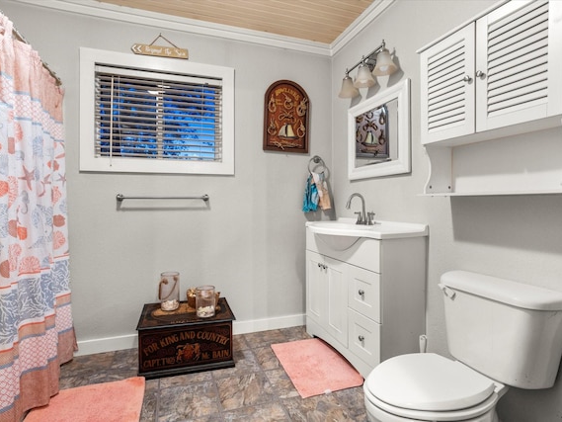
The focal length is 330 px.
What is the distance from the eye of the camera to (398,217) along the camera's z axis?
2.14 meters

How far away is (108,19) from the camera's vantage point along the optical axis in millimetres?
2352

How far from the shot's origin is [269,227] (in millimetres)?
2771

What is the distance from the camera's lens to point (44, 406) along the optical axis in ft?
5.66

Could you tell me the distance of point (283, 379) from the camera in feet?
6.53

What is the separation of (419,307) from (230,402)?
1172 millimetres

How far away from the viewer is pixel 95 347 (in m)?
2.35

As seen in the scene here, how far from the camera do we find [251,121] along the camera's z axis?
8.89 ft

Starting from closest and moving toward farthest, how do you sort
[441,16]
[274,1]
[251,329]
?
1. [441,16]
2. [274,1]
3. [251,329]

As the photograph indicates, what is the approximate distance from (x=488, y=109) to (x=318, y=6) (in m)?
1.55

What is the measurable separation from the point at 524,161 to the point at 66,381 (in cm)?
270

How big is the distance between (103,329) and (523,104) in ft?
9.10

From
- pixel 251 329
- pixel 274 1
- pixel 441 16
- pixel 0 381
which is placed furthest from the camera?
pixel 251 329

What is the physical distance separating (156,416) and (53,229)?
1.28 m

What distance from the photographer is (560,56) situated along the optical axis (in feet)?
3.48

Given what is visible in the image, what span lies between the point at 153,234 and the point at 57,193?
26.4 inches

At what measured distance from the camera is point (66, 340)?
7.03ft

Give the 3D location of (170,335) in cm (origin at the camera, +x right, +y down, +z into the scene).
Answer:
(-70, 79, 208)

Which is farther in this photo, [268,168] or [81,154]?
[268,168]

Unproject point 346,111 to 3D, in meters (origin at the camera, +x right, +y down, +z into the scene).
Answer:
(0.54, -0.83, 2.74)

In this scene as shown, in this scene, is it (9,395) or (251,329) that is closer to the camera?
(9,395)

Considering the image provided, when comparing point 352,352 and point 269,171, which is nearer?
point 352,352

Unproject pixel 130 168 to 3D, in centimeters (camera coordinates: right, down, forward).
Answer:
(-110, -31, 241)
